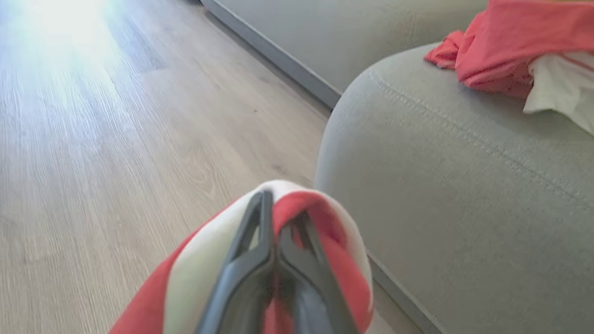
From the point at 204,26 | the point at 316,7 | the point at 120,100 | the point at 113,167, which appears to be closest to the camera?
the point at 113,167

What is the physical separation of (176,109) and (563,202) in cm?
87.7

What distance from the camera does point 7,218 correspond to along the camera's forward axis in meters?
0.652

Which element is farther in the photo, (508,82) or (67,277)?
(67,277)

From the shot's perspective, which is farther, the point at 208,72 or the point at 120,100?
the point at 208,72

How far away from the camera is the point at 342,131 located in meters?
0.511

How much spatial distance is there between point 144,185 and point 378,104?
0.523 meters

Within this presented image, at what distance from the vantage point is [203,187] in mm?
764

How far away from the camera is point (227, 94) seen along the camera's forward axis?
105.8 centimetres

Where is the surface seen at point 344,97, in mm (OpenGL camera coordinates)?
(66, 100, -524)

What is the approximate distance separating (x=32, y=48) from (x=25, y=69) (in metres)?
0.168

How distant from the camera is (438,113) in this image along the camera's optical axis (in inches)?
16.09

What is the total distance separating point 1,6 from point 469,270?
1.959 meters

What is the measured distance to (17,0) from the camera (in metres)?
1.533

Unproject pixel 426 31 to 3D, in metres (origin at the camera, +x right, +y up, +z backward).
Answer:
(0.253, 0.267, -0.717)

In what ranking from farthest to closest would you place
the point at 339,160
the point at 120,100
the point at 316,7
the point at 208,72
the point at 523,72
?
the point at 208,72 → the point at 120,100 → the point at 316,7 → the point at 339,160 → the point at 523,72

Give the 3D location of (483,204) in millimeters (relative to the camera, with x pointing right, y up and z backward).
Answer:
(182, -37, -364)

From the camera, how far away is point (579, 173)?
0.330 meters

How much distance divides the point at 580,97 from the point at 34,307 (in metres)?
0.743

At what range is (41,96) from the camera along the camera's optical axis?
97.4 centimetres

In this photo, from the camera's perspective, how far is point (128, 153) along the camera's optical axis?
82.6 centimetres

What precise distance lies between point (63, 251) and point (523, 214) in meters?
0.675
